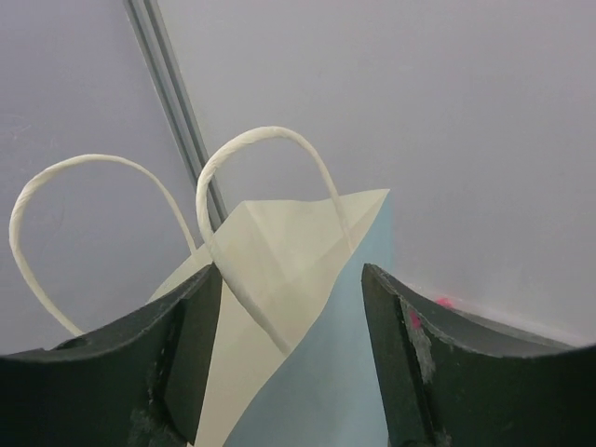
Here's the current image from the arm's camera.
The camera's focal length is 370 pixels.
Which is at a greater distance from the camera, the point at [310, 65] or the point at [473, 73]? Answer: The point at [310, 65].
What is the distance between the camera and the point at [89, 196]? Answer: Maybe 48.6 cm.
What's the camera depth reading for the point at [399, 363]? Answer: Somewhere near 10.1 cm.
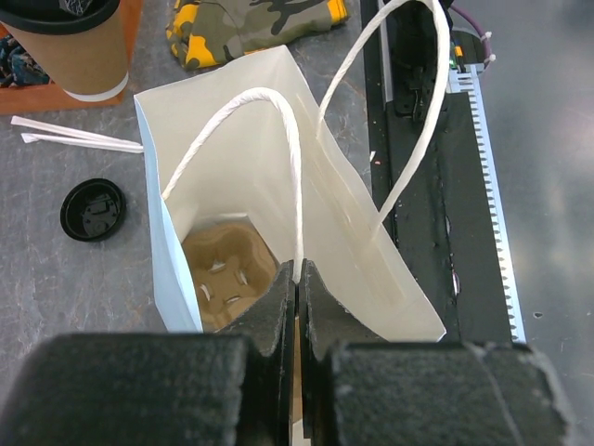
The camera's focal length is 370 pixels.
Which is at a greater distance from the camera, the point at [28, 304] or the point at [569, 340]? Answer: The point at [28, 304].
What is the distance between the camera and the point at [508, 245]? Answer: Maybe 42.3 cm.
What's the camera depth reading for the point at [470, 282]? Answer: Somewhere near 41.4 cm.
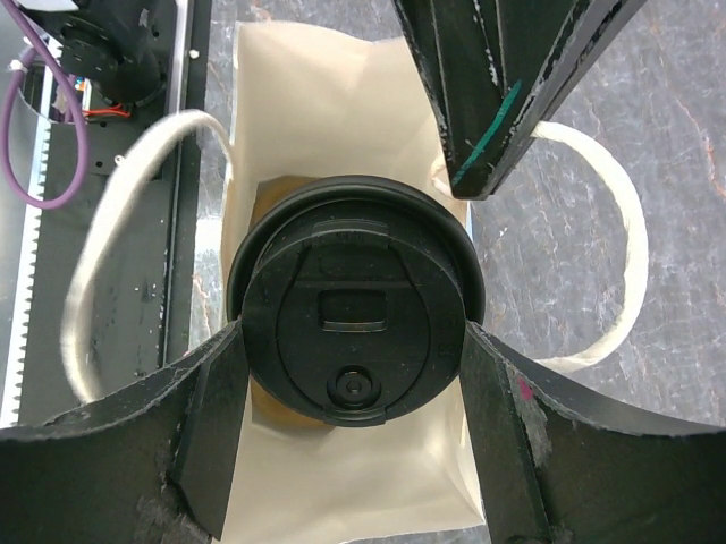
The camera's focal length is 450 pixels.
Which is at a greater distance from the camera, the point at [62, 98] or the point at [95, 501]? Answer: The point at [62, 98].
What is the distance between the camera and the point at [657, 25]? Answer: Maybe 54.4 cm.
What's the camera depth reading for the point at [28, 167]? Answer: Somewhere near 41.6 cm.
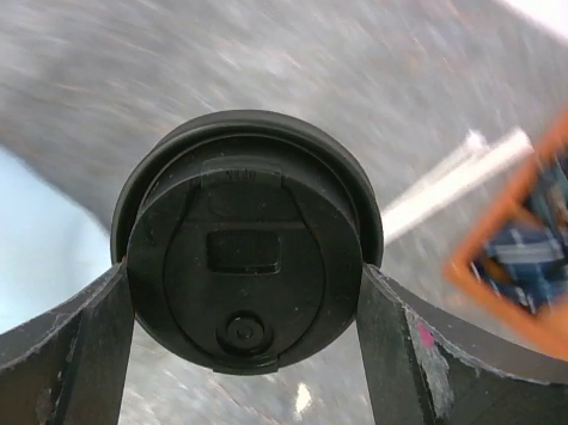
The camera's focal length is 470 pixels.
Which is at a greater distance from the camera, the point at [16, 316] or the point at [104, 279]? Answer: The point at [16, 316].
What is the distance between the camera and the point at [361, 399]? Answer: Maybe 48.1 cm.
What's the camera depth reading for the point at [287, 114]? Answer: Somewhere near 55.6 cm.
